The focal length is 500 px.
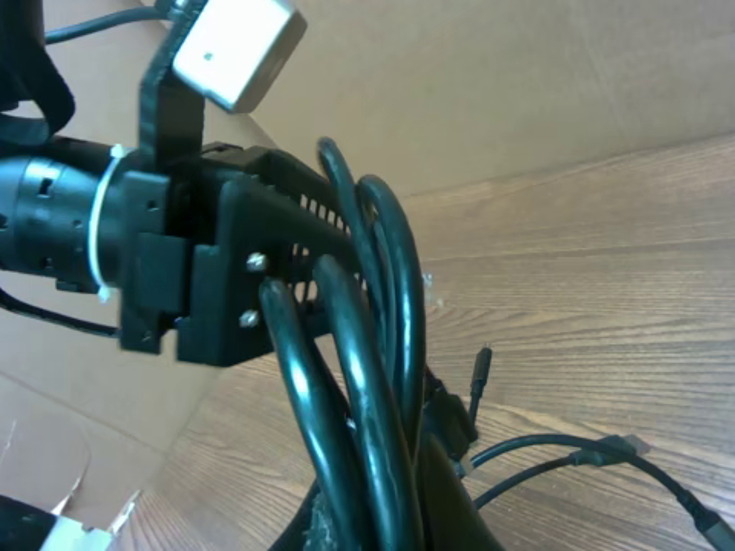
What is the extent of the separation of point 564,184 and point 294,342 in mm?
691

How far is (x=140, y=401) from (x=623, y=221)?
2.884 ft

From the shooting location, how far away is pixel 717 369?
1.320ft

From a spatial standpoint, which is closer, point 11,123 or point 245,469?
point 11,123

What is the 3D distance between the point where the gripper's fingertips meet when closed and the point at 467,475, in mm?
449

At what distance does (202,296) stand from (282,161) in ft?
0.277

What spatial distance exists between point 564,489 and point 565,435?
50 millimetres

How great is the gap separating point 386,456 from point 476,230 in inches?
28.39

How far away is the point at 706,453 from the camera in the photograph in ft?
1.217

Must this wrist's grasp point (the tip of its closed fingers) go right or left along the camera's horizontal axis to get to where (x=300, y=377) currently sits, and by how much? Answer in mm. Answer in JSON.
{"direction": "left", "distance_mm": 16}

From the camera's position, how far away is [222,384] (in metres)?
0.991

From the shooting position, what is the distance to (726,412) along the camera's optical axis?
0.378 meters

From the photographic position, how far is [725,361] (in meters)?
0.402

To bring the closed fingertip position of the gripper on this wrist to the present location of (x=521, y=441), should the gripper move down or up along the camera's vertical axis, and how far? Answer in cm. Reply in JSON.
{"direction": "down", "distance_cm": 13.1}

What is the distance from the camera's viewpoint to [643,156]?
24.13 inches

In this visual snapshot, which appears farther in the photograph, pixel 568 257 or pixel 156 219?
pixel 568 257

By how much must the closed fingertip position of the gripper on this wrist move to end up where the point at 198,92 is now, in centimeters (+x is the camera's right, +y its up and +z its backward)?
(-6.3, 9.5, -7.4)

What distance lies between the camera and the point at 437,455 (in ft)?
0.263

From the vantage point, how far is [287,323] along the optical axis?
0.252 feet

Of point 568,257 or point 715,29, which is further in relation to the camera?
point 568,257

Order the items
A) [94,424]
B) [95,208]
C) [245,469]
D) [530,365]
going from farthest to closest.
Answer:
[94,424] → [245,469] → [530,365] → [95,208]

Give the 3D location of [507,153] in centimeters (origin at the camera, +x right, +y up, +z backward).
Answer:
(21.7, 18.8, -75.2)

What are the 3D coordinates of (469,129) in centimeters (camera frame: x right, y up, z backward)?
(15.8, 22.5, -75.4)

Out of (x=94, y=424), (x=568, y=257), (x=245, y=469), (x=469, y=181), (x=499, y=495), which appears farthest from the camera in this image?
(x=94, y=424)

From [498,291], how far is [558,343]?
0.425 feet

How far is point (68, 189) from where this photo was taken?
0.182 metres

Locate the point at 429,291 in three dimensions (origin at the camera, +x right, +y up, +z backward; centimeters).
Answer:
(9.4, -2.4, -73.9)
